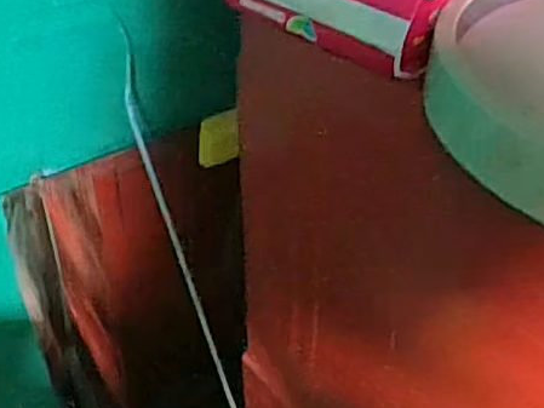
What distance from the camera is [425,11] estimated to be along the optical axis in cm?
46.4

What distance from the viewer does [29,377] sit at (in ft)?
3.585

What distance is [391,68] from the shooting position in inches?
18.51

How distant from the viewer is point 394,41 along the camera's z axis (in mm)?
459

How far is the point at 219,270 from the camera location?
3.201ft

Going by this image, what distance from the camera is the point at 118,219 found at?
1.211 m

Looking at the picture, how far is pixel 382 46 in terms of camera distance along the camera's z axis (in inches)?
18.45

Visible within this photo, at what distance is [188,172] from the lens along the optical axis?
0.950 m
